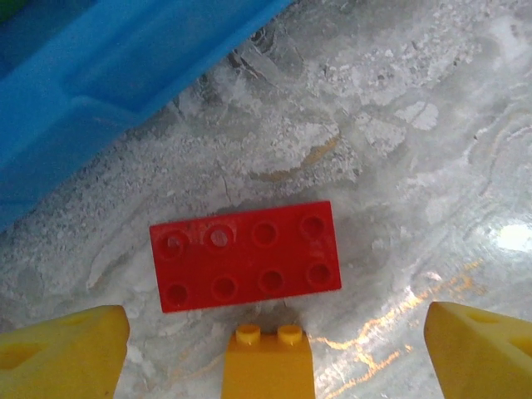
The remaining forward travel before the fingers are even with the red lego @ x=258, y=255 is 0.9 in.
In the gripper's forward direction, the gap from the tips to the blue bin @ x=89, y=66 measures 0.5 in.
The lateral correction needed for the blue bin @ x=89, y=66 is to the left.
